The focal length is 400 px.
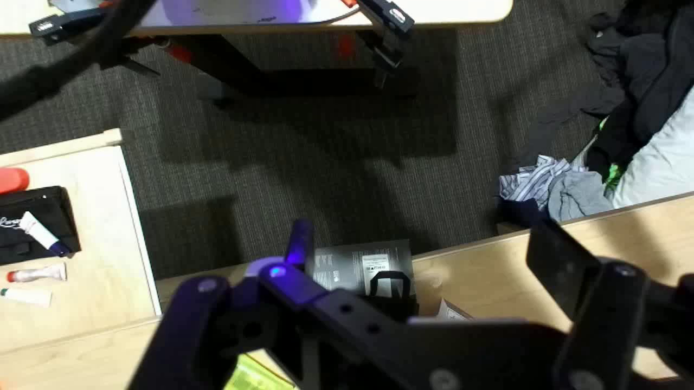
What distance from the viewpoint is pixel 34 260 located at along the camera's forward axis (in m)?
0.610

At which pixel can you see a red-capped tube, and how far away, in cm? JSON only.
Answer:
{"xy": [38, 272], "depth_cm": 60.6}

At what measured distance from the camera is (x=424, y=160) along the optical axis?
130.3 cm

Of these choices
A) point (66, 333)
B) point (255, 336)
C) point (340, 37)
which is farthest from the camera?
point (340, 37)

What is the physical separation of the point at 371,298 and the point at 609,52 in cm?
120.9

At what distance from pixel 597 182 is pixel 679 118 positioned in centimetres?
22.5

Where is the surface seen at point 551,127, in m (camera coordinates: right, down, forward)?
(0.649, -0.221, 1.278)

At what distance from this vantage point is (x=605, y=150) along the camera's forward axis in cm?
112.1

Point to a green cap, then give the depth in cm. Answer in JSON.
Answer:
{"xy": [3, 292], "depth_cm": 61.8}

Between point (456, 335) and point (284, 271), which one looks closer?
point (456, 335)

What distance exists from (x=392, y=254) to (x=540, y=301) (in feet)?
0.679

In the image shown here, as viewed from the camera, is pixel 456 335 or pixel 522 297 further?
pixel 522 297

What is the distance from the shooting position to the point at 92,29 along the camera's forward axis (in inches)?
17.60

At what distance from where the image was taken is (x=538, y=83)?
1.283m

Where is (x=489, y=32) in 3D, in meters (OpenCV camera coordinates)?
(0.449, -0.526, 1.274)

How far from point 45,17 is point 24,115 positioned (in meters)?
1.163

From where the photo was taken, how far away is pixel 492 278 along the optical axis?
525mm

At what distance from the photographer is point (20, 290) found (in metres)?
0.612

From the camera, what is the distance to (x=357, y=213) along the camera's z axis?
1316mm
